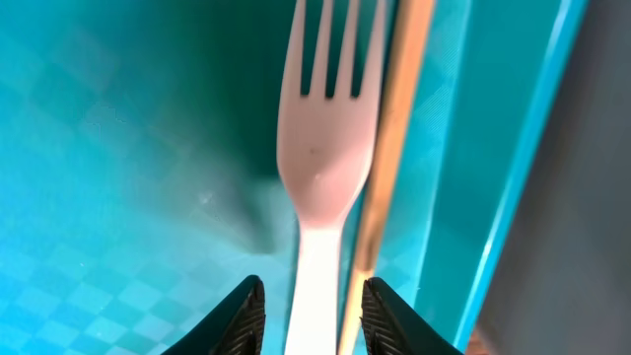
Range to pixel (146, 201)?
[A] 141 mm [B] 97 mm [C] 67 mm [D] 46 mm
B
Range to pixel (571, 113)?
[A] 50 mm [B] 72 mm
B
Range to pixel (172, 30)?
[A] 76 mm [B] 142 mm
A
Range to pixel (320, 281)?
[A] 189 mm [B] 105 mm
B
